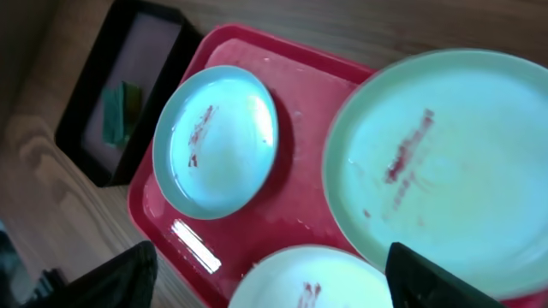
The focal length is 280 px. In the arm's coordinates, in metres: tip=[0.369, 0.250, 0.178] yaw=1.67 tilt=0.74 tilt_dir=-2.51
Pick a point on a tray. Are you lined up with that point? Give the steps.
Tray: pixel (300, 86)
Going straight down, the gripper lands at: (353, 226)
Offset right in the image ≈ -0.053 m
Offset up in the image ≈ 0.148 m
Image right, in the arm's axes = (cos(yaw), sin(yaw)) = (cos(1.67), sin(1.67)) = (-0.099, 0.995)
Image up, in the arm's axes = (-sin(yaw), cos(yaw)) = (-0.995, -0.099)
Move = offset right · image right + offset up · image up = -0.053 · (-0.099, 0.995) + 0.148 · (-0.995, -0.099) = (-0.142, -0.067) m
Goal = tip + move = (0.369, 0.250) + (-0.142, -0.067) = (0.227, 0.183) m
Length of the move = √((-0.142)² + (-0.067)²) = 0.157 m
Lined up (within 0.02 m)? 0.157 ≥ 0.02, so no
